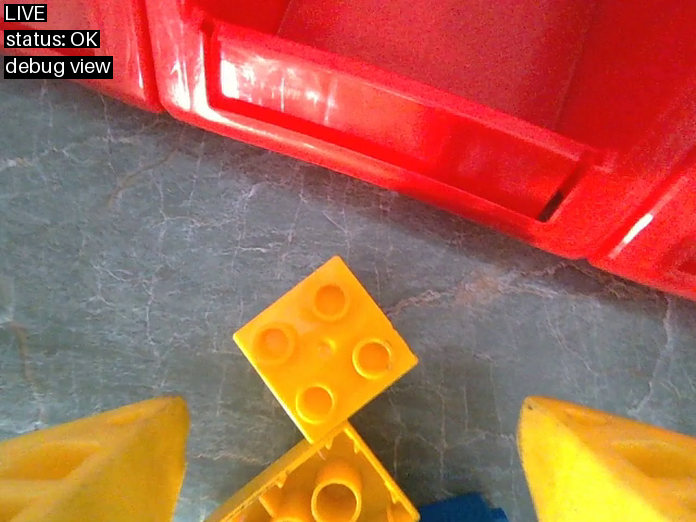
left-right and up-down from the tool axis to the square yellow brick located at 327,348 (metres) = left 0.01, up 0.01
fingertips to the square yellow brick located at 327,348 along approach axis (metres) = 0.01
